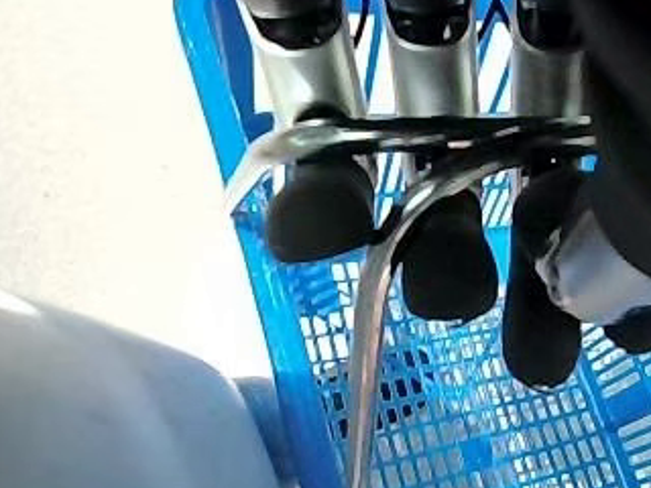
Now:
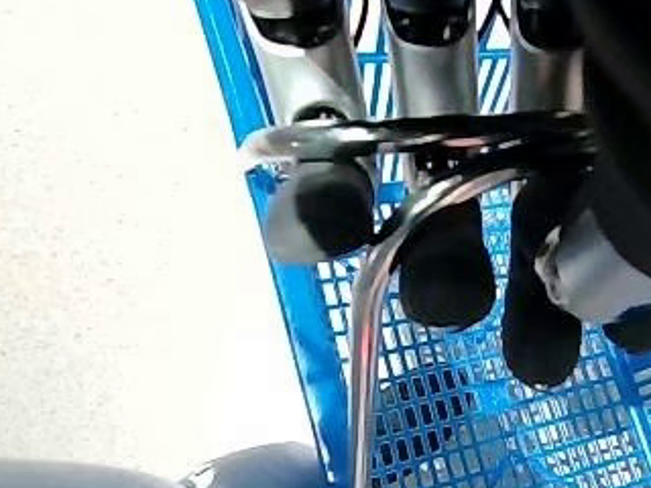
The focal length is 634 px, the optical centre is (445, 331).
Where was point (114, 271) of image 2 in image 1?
[150, 188]
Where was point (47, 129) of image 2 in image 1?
[126, 40]
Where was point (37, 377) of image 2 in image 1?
[54, 263]
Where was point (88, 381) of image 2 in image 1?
[98, 280]
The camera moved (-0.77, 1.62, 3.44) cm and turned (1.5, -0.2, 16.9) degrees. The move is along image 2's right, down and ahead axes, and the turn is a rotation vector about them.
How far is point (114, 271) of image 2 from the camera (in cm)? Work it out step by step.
Match in image 1: (150, 188)
Lens distortion: small
Without the rotation = (150, 188) rotated by (-1.5, 0.2, -16.9) degrees = (128, 296)
Disparity in y = 296 - 271 = 25 px
Pixels from centre = 296 - 331 = -35 px
Depth = (focal length × move down - pixels from centre × move ahead) / disparity = (634 × 1.62 - (-35) × 3.44) / 25 = (1027.08 - (-120.4)) / 25 = 1147.48 / 25 = 45.9 cm
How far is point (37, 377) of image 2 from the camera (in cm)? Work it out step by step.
Match in image 1: (54, 263)
Lens distortion: small
Without the rotation = (54, 263) rotated by (-1.5, 0.2, -16.9) degrees = (57, 396)
Disparity in x = 57 - 37 = 20 px
Pixels from centre = 57 - 445 = -388 px
Depth = (focal length × move right - pixels from centre × move ahead) / disparity = (634 × (-0.77) - (-388) × 3.44) / 20 = (-488.18 - (-1334.72)) / 20 = 846.54 / 20 = 42.3 cm
